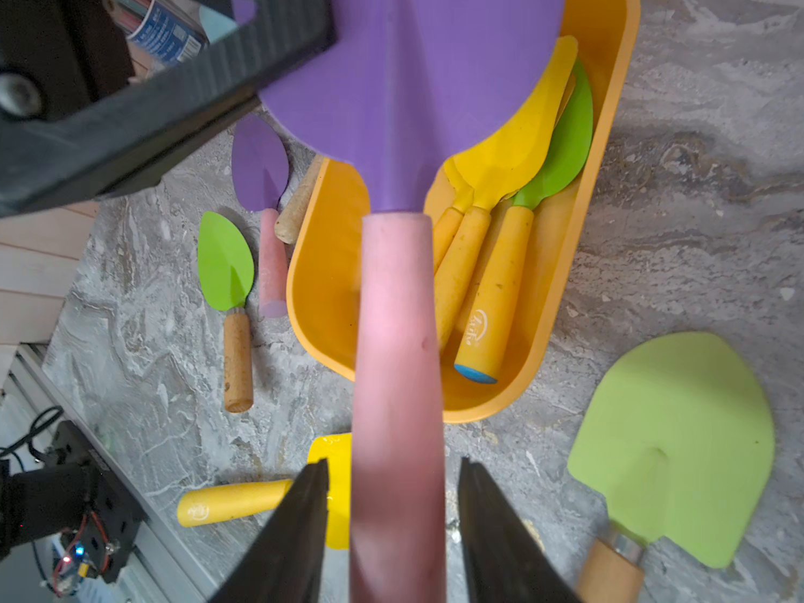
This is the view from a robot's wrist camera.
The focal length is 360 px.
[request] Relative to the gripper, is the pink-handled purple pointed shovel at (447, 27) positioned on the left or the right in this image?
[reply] right
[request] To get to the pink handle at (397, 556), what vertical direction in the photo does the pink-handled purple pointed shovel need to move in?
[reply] down
